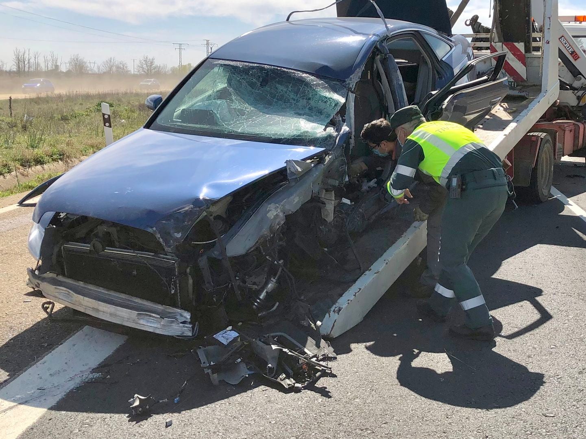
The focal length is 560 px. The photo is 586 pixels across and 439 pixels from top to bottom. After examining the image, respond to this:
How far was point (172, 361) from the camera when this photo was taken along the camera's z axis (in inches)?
138

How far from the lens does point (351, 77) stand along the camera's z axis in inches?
177

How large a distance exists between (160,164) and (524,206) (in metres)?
5.31

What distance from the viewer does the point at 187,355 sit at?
357cm

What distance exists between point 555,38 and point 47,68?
3090 inches

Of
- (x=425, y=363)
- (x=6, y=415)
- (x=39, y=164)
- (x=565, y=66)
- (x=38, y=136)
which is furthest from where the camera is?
(x=38, y=136)

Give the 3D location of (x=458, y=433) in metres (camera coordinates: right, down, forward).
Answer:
(0.83, 1.07, 2.79)

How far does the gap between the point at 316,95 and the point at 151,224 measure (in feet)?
6.26

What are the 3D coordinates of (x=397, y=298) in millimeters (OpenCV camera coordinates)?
(832, 628, 4445)

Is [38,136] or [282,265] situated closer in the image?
[282,265]

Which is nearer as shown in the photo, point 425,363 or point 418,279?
point 425,363

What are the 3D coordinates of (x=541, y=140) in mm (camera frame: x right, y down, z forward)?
(3184, -1015, 7143)

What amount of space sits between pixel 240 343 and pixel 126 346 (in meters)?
0.84

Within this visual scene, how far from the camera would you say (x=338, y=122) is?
14.2ft

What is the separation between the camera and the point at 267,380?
329 cm

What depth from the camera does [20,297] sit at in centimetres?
453

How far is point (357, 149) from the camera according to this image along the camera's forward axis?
460 centimetres

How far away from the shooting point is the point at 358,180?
15.1 ft

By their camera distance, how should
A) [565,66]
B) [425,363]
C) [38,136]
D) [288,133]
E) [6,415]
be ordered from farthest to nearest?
1. [38,136]
2. [565,66]
3. [288,133]
4. [425,363]
5. [6,415]

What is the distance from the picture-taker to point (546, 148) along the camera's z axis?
24.2 feet

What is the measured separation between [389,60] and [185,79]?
193 centimetres

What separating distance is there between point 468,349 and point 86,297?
249 centimetres

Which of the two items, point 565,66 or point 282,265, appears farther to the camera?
point 565,66
